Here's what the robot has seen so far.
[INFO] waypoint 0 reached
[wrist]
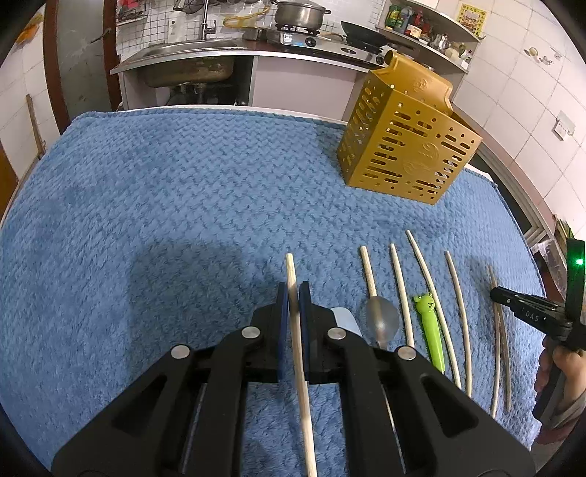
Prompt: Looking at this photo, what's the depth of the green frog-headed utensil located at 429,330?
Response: 0.167 m

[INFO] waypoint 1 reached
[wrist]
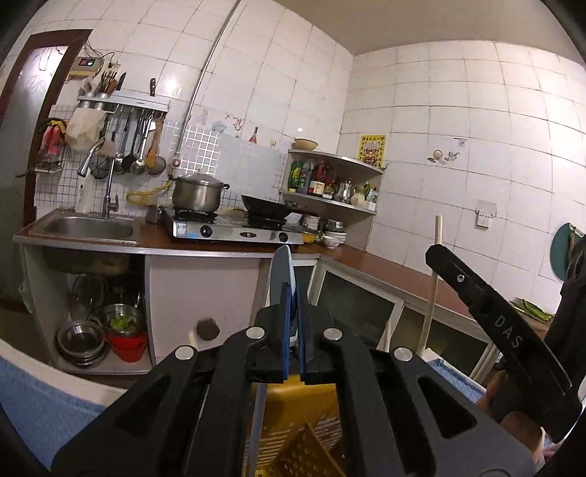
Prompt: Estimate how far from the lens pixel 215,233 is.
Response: 0.933 m

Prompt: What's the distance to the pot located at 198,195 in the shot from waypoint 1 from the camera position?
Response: 0.955 m

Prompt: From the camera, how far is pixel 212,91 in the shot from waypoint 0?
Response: 1.162 m

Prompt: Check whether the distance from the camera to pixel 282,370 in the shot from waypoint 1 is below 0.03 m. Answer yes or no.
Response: No

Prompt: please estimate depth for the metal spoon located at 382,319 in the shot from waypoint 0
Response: 0.164 m

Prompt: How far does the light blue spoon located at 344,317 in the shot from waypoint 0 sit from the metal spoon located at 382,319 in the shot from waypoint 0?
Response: 0.032 m

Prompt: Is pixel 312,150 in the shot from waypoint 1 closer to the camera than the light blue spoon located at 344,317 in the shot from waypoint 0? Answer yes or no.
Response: No

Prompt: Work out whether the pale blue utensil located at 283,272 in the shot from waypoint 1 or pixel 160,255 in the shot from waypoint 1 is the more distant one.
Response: Pixel 160,255 in the shot from waypoint 1

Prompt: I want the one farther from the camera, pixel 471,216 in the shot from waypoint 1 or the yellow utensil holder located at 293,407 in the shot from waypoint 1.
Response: Pixel 471,216 in the shot from waypoint 1

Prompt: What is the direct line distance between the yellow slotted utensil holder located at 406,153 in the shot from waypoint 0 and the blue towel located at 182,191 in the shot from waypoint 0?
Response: 0.243 m

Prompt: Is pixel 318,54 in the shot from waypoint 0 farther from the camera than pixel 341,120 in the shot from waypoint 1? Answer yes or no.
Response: No

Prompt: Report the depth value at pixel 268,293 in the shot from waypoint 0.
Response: 0.169 m

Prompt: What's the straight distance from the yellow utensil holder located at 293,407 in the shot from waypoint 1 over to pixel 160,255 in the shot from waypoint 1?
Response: 0.826 m

